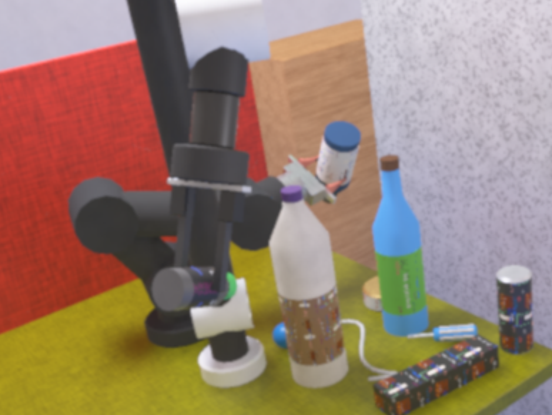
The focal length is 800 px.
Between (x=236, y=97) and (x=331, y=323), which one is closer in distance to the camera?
(x=236, y=97)

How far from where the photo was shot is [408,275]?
1.27m

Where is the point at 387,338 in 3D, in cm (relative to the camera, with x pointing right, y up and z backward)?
(18.5, -21.8, -131.4)

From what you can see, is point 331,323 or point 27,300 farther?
point 27,300

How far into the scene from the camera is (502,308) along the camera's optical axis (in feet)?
3.89

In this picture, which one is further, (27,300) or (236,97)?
(27,300)

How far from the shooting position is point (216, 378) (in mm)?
1254

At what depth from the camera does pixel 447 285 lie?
1934 mm

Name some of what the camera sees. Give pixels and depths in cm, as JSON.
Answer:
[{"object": "screwdriver", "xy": [450, 332], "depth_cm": 126.3}, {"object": "bottle", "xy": [188, 288], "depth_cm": 83.5}]

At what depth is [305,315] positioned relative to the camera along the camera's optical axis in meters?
1.17

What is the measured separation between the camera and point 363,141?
258.5 centimetres

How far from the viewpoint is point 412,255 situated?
126.1cm

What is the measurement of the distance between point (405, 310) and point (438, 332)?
65 mm

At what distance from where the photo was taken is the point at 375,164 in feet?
8.66

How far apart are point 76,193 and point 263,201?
30.7 centimetres

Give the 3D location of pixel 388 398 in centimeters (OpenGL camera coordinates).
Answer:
(15.7, -26.8, -110.1)

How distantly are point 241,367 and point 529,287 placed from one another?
459 mm

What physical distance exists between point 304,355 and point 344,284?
33.6 cm
